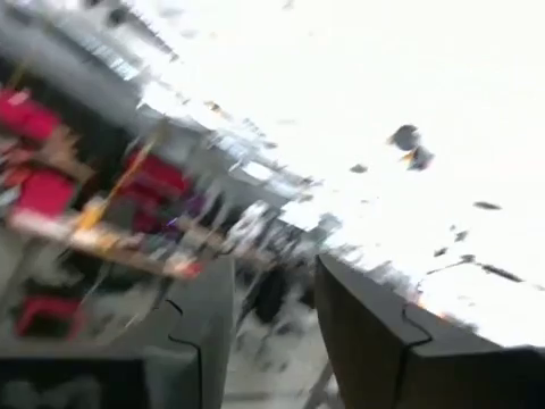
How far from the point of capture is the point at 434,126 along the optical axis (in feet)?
11.43

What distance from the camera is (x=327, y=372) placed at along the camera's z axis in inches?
105.12

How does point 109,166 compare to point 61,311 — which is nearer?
point 61,311

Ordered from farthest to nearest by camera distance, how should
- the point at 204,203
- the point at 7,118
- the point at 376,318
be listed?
the point at 204,203
the point at 7,118
the point at 376,318

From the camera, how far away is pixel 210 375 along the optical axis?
2.65 inches

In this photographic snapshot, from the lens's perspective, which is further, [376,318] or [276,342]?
[276,342]

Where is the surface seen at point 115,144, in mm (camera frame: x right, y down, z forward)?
(-2040, -772, 4573)

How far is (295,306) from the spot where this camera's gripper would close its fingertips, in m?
4.40

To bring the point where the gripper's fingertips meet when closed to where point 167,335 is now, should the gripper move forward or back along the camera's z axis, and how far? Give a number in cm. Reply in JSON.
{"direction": "back", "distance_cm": 5.1}

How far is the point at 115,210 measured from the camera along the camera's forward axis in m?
2.92

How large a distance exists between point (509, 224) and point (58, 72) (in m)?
4.95

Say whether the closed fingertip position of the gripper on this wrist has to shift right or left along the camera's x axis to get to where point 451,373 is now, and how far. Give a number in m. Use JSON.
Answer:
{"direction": "right", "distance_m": 0.023}

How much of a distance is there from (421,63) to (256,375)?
10.436 ft

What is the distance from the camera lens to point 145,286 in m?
3.00

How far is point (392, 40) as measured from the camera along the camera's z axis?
3.02 meters

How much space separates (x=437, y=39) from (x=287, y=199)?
2540 millimetres

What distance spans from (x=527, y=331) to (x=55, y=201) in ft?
11.41

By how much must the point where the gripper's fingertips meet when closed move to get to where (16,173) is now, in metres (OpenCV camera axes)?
(-1.327, -0.182, 1.662)

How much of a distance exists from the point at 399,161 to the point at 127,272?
2.82 metres

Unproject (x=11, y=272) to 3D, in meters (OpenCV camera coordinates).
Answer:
(-1.654, 0.429, 2.161)

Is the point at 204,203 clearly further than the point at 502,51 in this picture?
Yes

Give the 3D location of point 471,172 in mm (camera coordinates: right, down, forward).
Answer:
(1808, -295, 3526)

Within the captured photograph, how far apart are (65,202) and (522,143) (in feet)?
11.48

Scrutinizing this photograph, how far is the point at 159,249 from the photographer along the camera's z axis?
2.64 m

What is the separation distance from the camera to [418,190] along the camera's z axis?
390.8cm

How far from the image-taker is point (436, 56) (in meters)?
2.95

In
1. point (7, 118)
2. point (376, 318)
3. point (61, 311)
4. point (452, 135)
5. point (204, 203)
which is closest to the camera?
point (376, 318)
